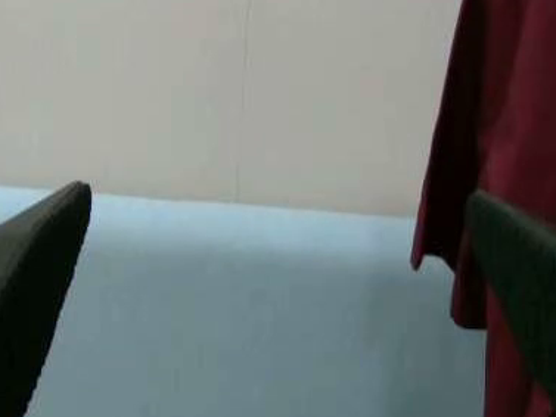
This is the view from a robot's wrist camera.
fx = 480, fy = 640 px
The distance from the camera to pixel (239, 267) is 64.8 centimetres.
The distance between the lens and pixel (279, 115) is 73.5 centimetres.
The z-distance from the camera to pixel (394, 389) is 69.7 centimetres.
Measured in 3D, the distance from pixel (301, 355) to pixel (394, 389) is 14.1 centimetres.
